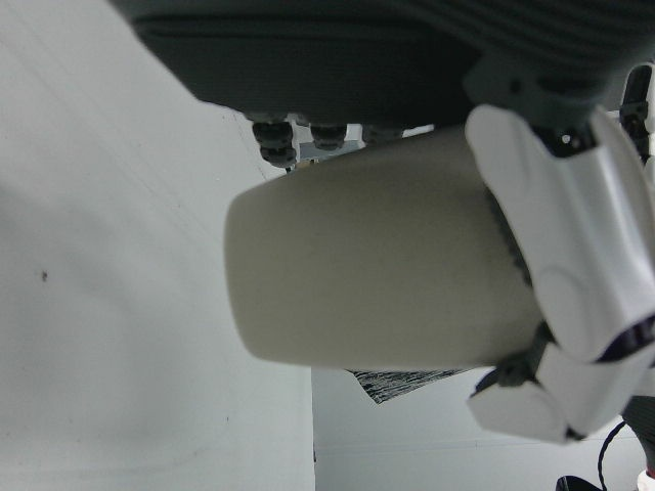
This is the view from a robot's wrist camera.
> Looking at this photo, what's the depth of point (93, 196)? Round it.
Estimated at 39 cm.
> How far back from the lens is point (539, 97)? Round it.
Its depth is about 7 cm.
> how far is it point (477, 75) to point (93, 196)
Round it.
About 38 cm apart.
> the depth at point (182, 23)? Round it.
About 8 cm from the camera.
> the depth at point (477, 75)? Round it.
Estimated at 8 cm.
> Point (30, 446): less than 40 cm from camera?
yep
